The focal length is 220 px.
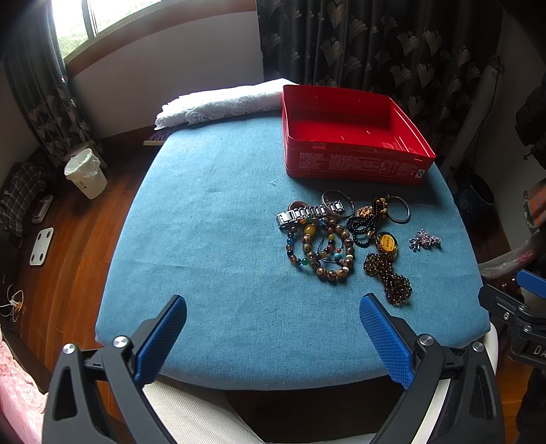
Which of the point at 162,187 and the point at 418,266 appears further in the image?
the point at 162,187

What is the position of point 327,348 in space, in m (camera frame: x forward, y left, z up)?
(0.186, -0.056, -0.128)

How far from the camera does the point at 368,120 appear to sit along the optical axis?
0.427 metres

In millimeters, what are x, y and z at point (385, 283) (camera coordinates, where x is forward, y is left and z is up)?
(216, -130, -69)

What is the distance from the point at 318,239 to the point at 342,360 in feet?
0.481

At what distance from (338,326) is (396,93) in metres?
1.195

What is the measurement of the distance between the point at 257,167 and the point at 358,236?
0.185 metres

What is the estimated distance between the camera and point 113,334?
18.7 cm

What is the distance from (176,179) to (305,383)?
13.57 inches

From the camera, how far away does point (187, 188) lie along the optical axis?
1.037 feet

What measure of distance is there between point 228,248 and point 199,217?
67mm

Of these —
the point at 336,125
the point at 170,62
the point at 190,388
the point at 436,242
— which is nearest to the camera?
the point at 190,388

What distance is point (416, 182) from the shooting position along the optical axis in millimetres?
308

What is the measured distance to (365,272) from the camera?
0.763 feet

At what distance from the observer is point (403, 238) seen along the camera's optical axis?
0.259 metres

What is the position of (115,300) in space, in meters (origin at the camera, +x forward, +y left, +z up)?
(0.214, 0.211, -0.100)

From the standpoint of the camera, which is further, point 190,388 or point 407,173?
point 407,173

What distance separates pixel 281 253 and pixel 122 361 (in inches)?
8.36

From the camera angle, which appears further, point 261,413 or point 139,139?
point 139,139

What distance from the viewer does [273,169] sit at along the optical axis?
0.333 m

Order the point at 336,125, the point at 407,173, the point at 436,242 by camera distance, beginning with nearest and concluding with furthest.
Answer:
the point at 436,242 → the point at 407,173 → the point at 336,125

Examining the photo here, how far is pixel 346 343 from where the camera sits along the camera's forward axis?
7.40 inches

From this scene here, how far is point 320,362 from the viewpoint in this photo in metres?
0.179
